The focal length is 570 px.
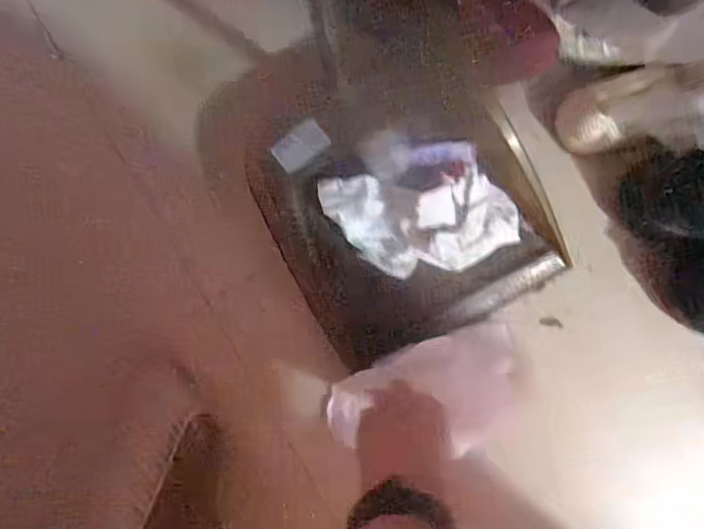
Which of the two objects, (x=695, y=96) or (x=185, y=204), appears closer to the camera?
(x=695, y=96)

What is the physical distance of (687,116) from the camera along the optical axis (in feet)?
1.681

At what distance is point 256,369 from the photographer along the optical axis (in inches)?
23.22

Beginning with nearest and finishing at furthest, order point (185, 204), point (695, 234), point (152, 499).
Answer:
point (152, 499) < point (695, 234) < point (185, 204)

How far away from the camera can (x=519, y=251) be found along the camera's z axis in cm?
57.3

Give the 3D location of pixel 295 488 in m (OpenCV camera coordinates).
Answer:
(-0.056, 0.225, 0.572)

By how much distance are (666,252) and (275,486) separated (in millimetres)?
459

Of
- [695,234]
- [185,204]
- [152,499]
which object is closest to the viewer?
[152,499]

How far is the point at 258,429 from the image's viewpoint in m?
0.577

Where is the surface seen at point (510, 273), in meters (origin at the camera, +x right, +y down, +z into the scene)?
(0.161, 0.009, 0.576)

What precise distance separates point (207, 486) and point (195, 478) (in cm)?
1.4

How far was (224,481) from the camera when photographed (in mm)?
546

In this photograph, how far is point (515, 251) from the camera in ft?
1.878

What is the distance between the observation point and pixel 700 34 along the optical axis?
0.477 meters

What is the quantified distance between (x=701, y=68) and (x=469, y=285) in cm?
27.8

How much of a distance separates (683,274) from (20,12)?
30.38 inches

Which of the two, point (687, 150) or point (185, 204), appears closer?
point (687, 150)

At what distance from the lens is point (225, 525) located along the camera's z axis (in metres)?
0.527

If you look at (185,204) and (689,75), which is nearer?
(689,75)

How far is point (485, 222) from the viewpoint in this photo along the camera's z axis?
1.853 feet

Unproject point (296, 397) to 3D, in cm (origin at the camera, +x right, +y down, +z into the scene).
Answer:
(-5.8, 14.0, 59.6)

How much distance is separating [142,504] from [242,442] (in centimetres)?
11.2

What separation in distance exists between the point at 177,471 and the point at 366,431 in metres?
0.180
